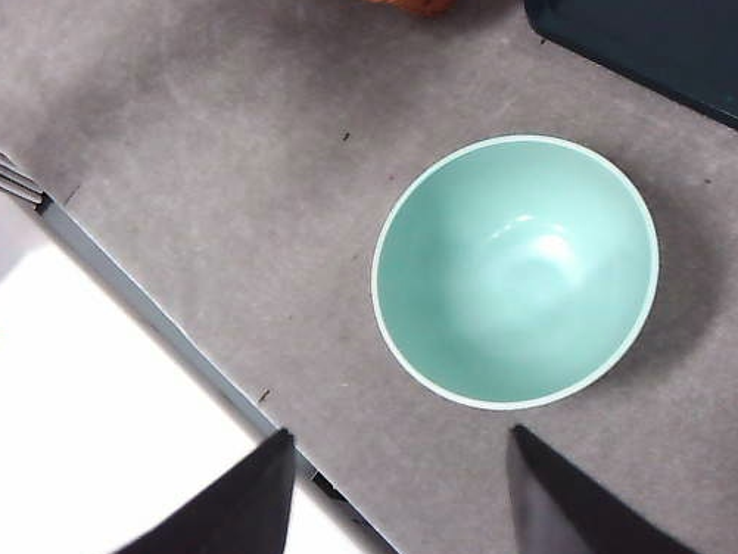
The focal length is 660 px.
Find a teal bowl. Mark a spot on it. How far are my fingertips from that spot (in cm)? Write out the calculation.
Where the fingertips would meet: at (402, 449), depth: about 12.3 cm
Teal bowl: at (514, 261), depth: about 33.3 cm
Forward = object depth - fingertip depth = 33.3 - 12.3 = 21.0 cm
Right of the fingertips: about 5.8 cm
Down from the fingertips: about -4.4 cm
Straight-line distance = sqrt(forward^2 + right^2 + down^2) = sqrt(21.0^2 + 5.8^2 + (-4.4)^2) = 22.2 cm
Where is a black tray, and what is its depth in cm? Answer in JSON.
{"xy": [737, 27], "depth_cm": 32.2}
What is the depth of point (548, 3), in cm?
36.4
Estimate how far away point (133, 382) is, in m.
0.40
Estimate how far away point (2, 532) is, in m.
0.41
